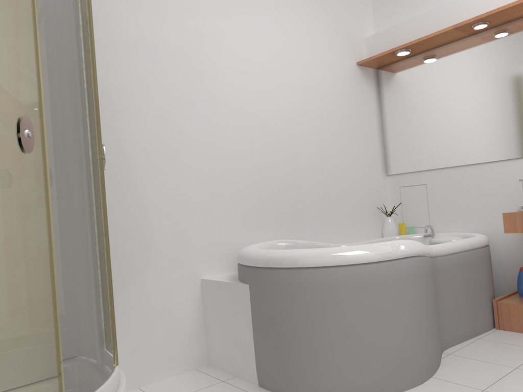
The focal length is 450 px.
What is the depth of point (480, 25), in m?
2.932
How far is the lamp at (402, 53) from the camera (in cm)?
335.6
